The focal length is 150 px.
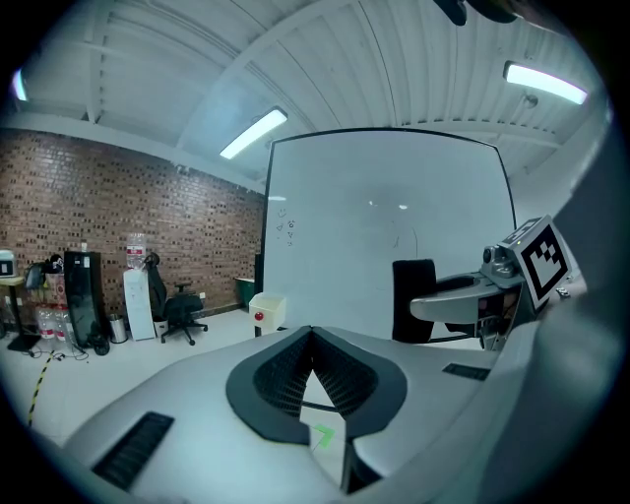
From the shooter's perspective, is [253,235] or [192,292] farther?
[253,235]

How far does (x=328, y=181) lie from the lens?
0.568 metres

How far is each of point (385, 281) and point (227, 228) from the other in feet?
9.127

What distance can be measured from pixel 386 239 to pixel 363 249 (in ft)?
0.296

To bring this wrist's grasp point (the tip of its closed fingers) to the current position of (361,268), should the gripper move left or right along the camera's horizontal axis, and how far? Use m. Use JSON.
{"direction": "right", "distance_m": 0.170}

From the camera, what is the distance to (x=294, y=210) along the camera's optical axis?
597 mm

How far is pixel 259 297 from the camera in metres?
0.560

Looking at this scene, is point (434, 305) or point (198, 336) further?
point (198, 336)

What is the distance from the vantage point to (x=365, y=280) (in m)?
0.513

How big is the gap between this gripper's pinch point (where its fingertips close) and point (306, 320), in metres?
0.508

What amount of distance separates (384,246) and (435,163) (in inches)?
16.74

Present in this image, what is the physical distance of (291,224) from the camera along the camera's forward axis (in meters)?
0.597

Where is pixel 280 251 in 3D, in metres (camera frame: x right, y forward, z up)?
(-0.134, 0.604, -0.011)

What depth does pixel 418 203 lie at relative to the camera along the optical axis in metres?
0.475

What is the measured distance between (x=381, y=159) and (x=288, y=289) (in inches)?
25.59

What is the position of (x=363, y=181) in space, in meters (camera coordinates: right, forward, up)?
(0.199, 0.532, 0.262)

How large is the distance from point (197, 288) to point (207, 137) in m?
2.446

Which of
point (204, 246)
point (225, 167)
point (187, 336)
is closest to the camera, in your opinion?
point (187, 336)

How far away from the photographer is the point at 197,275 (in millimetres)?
2021

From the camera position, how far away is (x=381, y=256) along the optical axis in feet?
1.651

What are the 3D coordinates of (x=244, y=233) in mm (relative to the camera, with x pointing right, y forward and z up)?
(-1376, 2847, 304)

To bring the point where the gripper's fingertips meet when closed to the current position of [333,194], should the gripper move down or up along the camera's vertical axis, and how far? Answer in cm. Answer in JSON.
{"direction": "up", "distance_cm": 26.7}

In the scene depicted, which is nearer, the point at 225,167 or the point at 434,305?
the point at 434,305

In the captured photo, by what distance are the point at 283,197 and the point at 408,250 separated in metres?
0.535

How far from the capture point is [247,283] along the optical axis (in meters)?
2.487

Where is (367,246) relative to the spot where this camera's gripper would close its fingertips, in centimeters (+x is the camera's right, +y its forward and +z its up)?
(19.1, 40.8, 6.1)

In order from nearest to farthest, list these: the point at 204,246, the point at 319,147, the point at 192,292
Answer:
1. the point at 319,147
2. the point at 192,292
3. the point at 204,246
